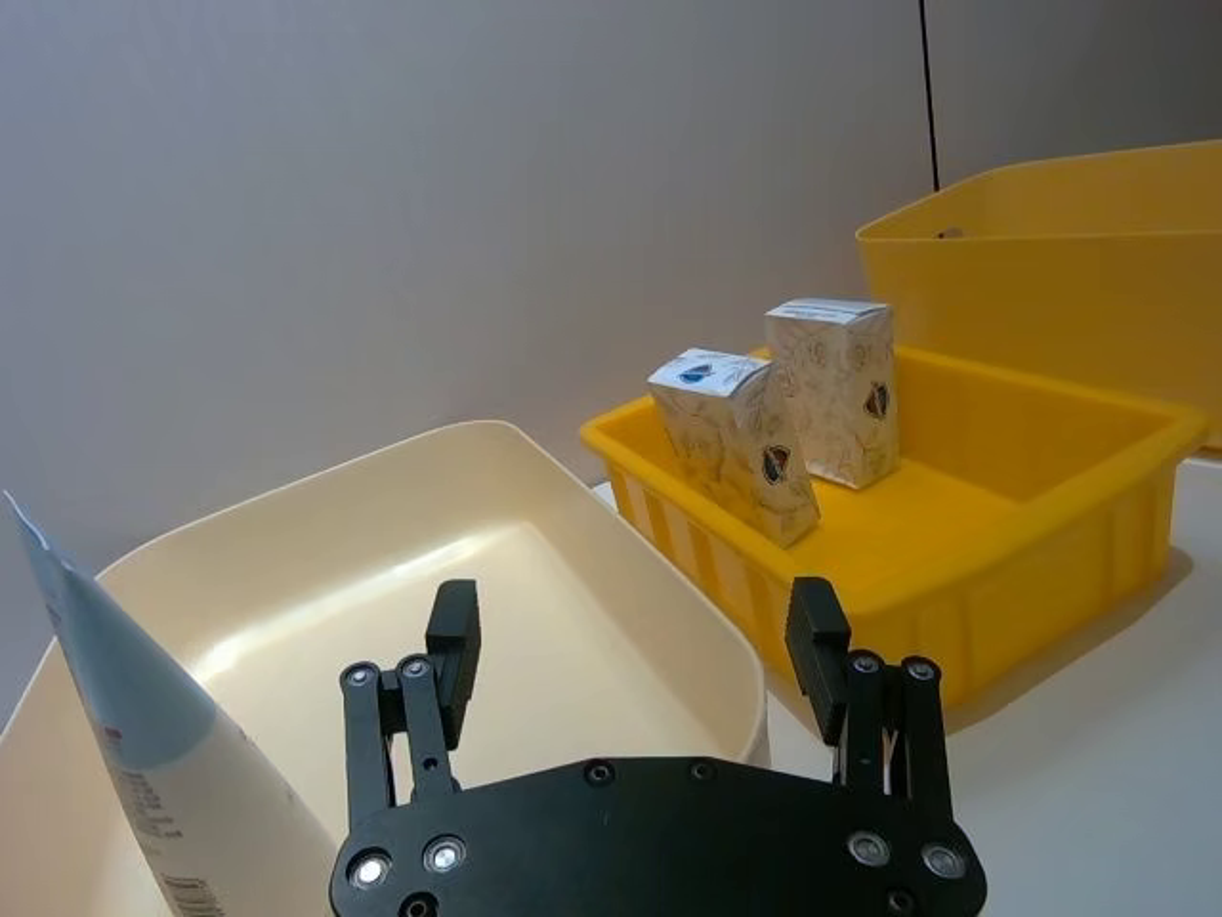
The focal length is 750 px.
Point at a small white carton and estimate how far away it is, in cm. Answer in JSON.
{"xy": [732, 434], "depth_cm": 35.5}
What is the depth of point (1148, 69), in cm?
61.9
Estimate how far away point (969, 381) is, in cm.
37.6
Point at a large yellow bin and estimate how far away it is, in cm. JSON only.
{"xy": [1072, 268], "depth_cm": 38.1}
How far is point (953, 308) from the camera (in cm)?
45.0
